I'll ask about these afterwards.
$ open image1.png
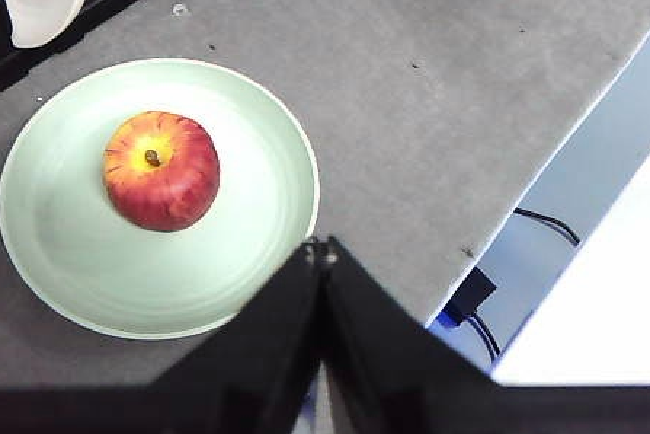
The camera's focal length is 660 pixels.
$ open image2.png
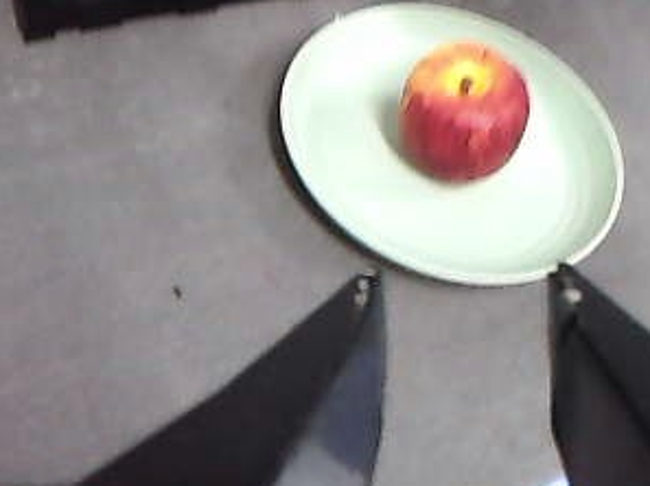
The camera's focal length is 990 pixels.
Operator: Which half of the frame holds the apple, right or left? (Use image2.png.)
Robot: right
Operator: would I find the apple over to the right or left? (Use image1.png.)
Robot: left
